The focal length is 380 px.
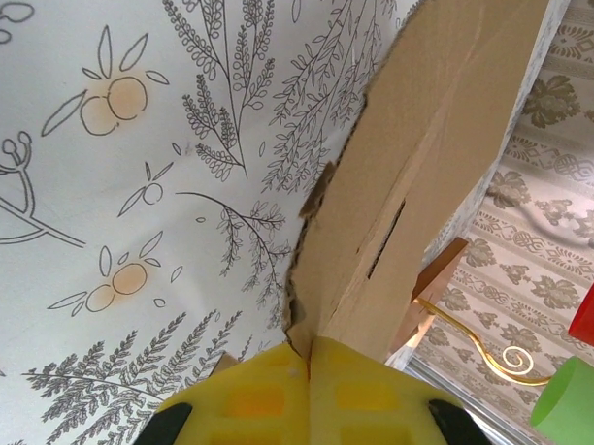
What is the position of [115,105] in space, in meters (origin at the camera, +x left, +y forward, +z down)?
(0.044, 0.092, -0.028)

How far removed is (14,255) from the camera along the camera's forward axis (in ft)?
0.297

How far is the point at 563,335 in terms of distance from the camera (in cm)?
62.6

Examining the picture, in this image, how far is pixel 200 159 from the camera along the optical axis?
4.71 inches

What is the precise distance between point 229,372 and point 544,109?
54.9 cm

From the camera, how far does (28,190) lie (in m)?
0.086

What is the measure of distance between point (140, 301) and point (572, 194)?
1.880 feet

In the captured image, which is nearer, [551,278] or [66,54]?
[66,54]

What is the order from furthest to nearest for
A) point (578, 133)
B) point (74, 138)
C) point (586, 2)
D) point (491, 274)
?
point (491, 274) → point (578, 133) → point (586, 2) → point (74, 138)

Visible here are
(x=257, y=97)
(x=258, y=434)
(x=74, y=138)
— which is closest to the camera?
(x=258, y=434)

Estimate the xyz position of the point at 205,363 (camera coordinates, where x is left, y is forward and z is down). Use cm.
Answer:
(4.4, 18.3, 6.8)

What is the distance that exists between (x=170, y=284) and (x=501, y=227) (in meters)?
0.598

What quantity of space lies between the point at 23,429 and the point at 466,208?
1.689 feet

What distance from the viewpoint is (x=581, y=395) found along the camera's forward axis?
326 millimetres

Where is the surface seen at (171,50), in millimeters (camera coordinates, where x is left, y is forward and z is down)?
(32, 95, -43)

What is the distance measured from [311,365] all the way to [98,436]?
121 millimetres

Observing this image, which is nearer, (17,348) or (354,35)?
(17,348)

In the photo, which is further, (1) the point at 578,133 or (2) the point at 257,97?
(1) the point at 578,133

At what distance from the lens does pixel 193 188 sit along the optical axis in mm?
124

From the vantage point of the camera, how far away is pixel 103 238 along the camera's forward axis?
107mm

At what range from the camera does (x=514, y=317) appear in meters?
0.677

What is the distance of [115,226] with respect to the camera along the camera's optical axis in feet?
0.354

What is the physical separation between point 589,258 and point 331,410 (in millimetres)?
629
